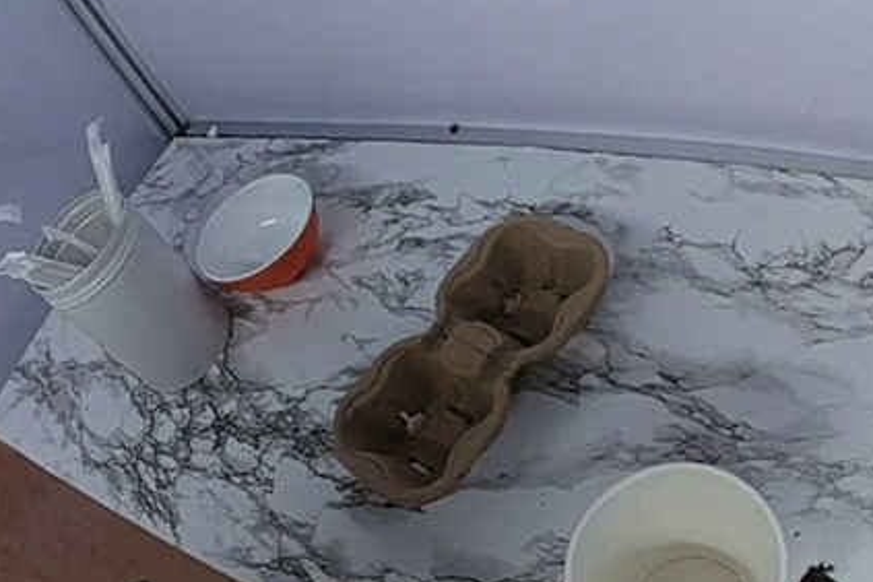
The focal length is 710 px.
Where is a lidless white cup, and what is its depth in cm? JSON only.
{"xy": [677, 556], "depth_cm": 34.4}
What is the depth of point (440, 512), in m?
0.436
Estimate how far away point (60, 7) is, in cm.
73.0
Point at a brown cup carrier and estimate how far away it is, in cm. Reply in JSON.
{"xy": [426, 411], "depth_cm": 47.6}
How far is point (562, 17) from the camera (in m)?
0.530
